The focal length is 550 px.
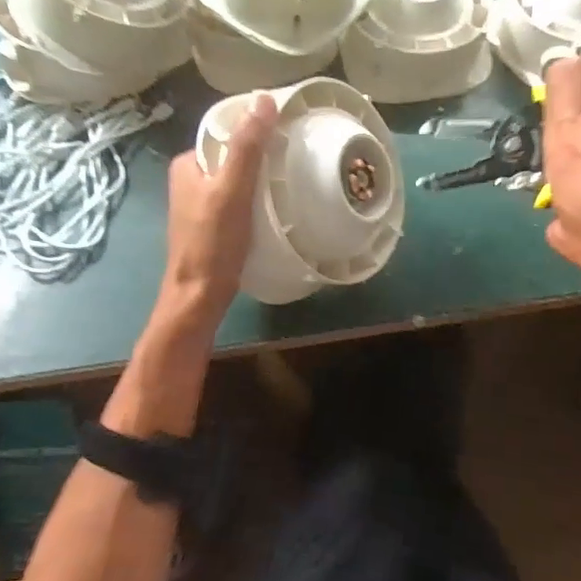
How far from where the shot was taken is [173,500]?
336 millimetres

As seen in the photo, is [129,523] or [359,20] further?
[359,20]

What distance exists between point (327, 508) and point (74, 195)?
349 millimetres

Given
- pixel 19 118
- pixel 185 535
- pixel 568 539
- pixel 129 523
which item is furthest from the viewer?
pixel 568 539

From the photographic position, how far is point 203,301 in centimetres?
32.7

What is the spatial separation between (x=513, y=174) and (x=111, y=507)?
11.16 inches

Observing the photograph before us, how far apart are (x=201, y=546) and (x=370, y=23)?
28.58 inches

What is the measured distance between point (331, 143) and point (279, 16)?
0.194 metres

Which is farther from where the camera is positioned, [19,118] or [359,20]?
[19,118]

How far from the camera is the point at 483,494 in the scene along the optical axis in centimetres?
96.1

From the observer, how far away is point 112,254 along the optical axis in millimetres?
472

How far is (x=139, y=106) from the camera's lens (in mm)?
512

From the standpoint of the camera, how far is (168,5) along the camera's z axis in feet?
1.512

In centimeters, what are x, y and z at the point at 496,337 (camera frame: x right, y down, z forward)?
(38.4, 8.7, 99.6)

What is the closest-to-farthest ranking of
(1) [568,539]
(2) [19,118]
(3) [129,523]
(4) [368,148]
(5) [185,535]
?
(3) [129,523] < (4) [368,148] < (2) [19,118] < (5) [185,535] < (1) [568,539]

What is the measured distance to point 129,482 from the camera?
12.30 inches

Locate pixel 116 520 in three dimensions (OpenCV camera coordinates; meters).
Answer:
(-0.095, 0.127, 0.305)

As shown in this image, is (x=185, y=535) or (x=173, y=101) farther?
(x=185, y=535)

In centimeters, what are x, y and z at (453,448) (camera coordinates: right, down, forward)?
(15.4, 14.9, 50.6)

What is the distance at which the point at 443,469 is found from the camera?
19.52 inches

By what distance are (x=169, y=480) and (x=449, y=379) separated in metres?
0.293

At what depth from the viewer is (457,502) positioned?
1.606 ft

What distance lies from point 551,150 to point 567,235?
0.139 ft
